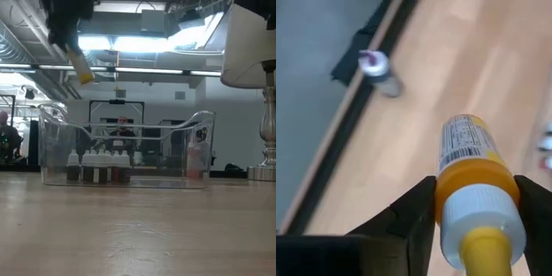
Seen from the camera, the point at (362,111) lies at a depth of 404 millimetres.
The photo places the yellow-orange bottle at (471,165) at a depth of 91 millimetres.
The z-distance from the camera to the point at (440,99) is 392 millimetres.
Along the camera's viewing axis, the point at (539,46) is 384 millimetres out.
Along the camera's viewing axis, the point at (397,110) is 398 millimetres out.
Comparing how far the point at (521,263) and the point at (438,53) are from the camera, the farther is the point at (438,53).
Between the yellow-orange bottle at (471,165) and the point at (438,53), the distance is 346 millimetres.
